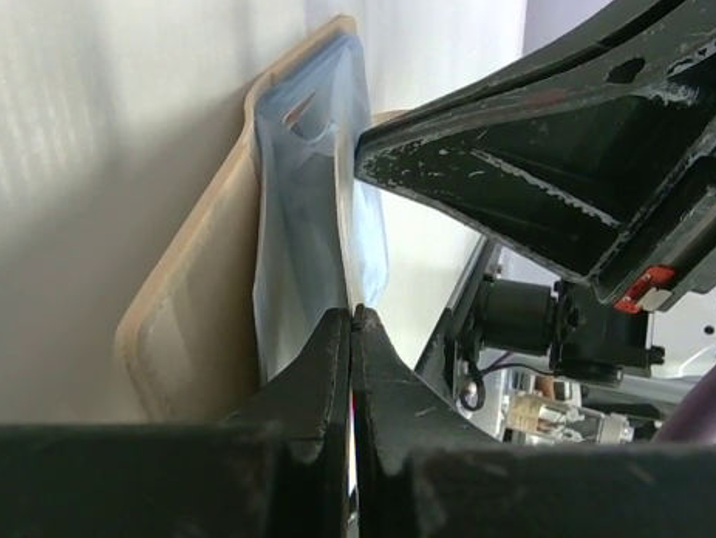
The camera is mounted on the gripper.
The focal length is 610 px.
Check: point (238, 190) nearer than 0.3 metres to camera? Yes
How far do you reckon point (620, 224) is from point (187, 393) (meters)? 0.127
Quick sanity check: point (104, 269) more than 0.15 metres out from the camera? No
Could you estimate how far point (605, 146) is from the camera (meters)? 0.171
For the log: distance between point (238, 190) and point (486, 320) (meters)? 0.412
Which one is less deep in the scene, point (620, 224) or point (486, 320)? point (620, 224)
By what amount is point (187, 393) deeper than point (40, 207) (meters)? 0.033
